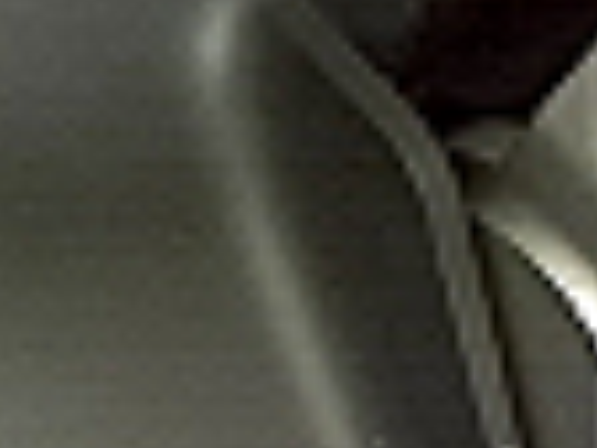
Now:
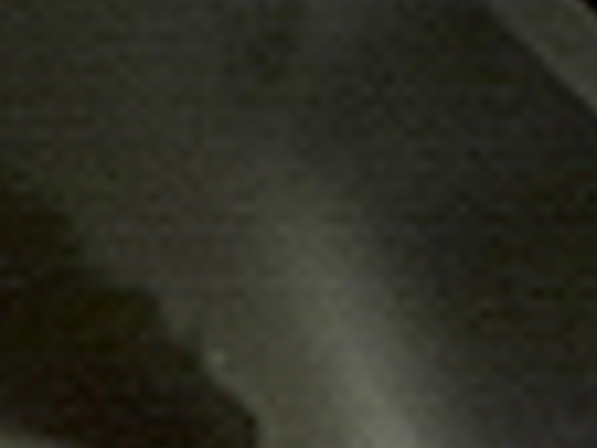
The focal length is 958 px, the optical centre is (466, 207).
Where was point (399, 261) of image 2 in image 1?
[281, 199]
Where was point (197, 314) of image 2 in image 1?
[172, 219]
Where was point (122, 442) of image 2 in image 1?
[131, 282]
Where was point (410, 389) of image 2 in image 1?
[289, 273]
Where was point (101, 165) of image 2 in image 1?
[127, 138]
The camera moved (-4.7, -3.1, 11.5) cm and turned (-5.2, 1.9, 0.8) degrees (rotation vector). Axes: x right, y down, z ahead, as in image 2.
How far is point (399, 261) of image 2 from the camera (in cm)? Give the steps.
In image 1: (281, 199)
Lens distortion: small
Corrected for the turn = (281, 199) rotated by (5.2, -1.9, -0.8) degrees = (246, 114)
Shift in x = 246 - 399 = -153 px
Pixels from centre = 246 - 466 = -220 px
Depth = (focal length * move right - pixels from centre * move ahead) / shift = (958 * (-4.7) - (-220) * 11.5) / (-153) = (-4502.6 - (-2530)) / (-153) = -1972.6 / (-153) = 12.9 cm
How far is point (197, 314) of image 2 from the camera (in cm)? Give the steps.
In image 1: (172, 219)
Lens distortion: small
Corrected for the turn = (172, 219) rotated by (5.2, -1.9, -0.8) degrees = (136, 136)
Shift in y = 136 - 314 = -178 px
Pixels from centre = 136 - 207 = -71 px
Depth = (focal length * move down - pixels from centre * move ahead) / shift = (958 * (-3.1) - (-71) * 11.5) / (-178) = (-2969.8 - (-816.5)) / (-178) = -2153.3 / (-178) = 12.1 cm
